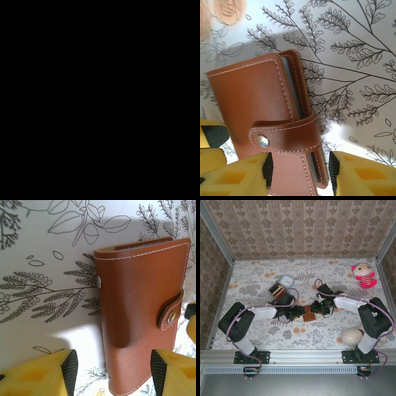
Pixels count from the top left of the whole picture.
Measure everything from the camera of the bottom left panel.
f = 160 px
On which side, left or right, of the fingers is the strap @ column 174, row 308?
Right.
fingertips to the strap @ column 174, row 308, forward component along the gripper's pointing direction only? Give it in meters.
0.030 m.
